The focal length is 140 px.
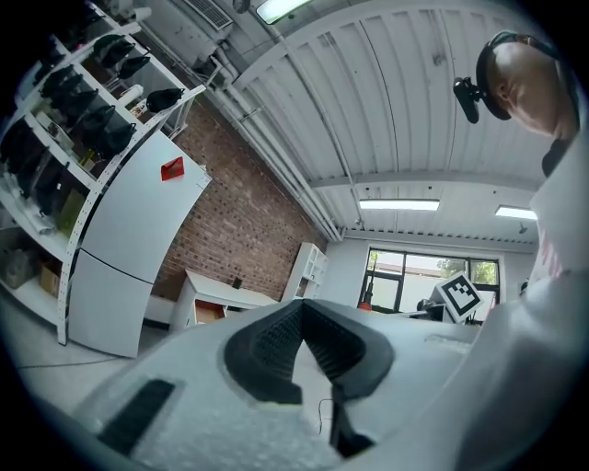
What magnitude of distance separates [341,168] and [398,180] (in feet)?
2.942

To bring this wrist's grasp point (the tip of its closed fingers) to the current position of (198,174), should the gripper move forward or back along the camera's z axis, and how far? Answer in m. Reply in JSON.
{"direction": "forward", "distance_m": 0.710}

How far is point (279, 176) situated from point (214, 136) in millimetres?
1187

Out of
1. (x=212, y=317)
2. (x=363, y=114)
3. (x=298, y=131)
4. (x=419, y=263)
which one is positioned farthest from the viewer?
(x=419, y=263)

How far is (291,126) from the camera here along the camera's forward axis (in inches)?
67.09

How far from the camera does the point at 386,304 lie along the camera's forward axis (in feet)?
9.004

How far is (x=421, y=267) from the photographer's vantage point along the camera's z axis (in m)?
2.679

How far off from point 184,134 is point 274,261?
2.194 m

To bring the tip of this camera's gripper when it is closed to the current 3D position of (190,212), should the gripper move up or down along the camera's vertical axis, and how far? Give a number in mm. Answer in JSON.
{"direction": "up", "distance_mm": 264}

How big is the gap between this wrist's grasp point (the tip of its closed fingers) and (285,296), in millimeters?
2585

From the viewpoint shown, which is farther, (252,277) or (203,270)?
(252,277)

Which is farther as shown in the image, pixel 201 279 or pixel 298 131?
pixel 298 131

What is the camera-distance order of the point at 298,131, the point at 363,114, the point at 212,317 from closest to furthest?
the point at 212,317
the point at 363,114
the point at 298,131

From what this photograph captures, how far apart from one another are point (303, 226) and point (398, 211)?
1.980 meters

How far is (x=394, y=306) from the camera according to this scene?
260.5cm

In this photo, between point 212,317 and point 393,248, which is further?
point 393,248

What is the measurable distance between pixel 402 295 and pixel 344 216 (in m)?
2.346

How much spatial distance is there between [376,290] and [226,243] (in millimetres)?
3404

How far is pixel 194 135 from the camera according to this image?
1.173 m

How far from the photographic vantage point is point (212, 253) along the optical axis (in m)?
1.508

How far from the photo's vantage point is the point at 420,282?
100.14 inches

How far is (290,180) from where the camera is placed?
85.33 inches

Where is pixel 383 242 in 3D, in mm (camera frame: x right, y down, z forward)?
(2132, 255, 3206)

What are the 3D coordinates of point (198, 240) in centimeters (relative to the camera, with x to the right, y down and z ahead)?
(-112.9, 9.3, 137.0)

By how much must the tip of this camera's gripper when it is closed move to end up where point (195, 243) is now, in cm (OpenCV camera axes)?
(-115.7, 6.9, 123.6)

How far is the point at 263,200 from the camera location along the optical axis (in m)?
2.090

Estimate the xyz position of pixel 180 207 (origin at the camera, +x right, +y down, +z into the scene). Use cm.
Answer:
(-78.5, -16.6, 76.0)
